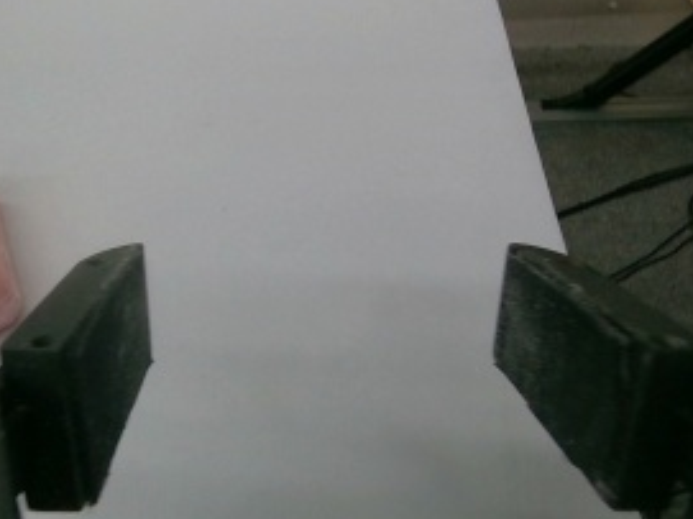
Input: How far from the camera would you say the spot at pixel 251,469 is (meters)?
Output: Somewhere near 0.134 m.
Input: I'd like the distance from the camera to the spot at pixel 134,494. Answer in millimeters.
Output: Approximately 129 mm.
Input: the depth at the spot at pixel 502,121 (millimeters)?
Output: Its depth is about 219 mm.
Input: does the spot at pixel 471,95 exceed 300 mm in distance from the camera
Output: nope
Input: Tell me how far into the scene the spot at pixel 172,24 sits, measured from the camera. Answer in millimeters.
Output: Somewhere near 297 mm.
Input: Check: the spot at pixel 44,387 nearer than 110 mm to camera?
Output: yep
